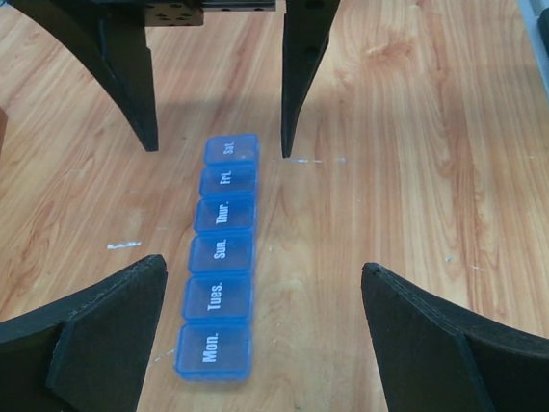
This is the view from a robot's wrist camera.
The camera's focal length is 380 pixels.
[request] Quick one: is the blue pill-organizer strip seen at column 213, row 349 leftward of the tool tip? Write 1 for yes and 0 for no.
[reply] 1
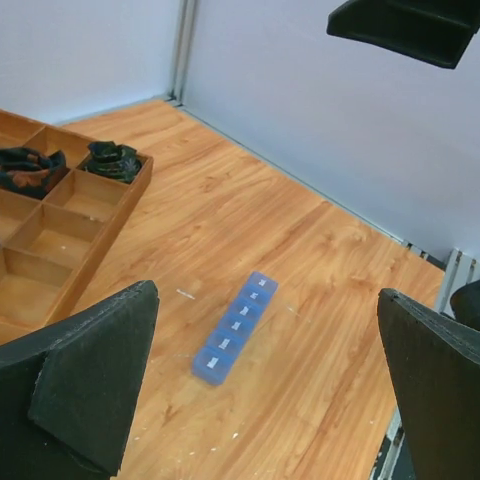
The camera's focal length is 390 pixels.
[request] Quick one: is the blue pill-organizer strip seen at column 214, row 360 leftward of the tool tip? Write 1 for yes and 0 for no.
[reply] 1
